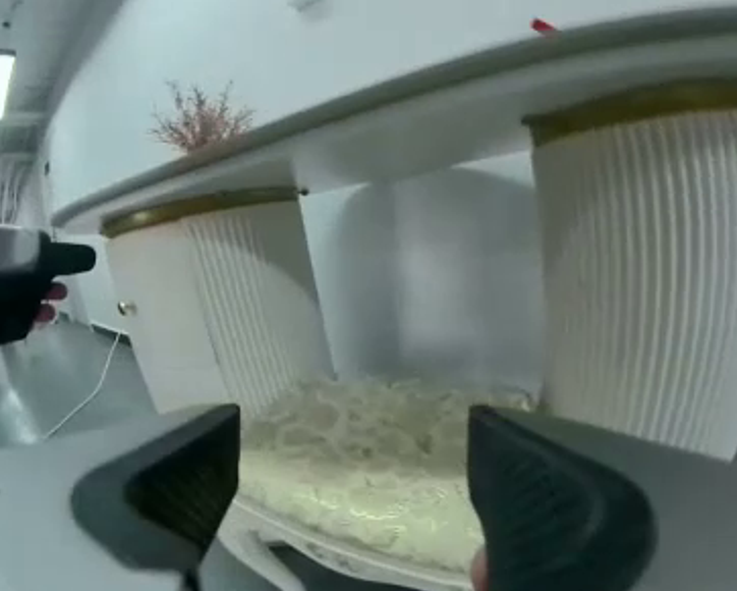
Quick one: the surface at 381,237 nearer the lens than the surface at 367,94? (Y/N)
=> N
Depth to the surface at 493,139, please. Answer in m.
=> Approximately 0.358 meters.
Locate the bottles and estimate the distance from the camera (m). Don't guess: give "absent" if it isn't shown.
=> absent
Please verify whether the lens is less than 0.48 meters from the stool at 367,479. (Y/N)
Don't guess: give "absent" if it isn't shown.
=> Y
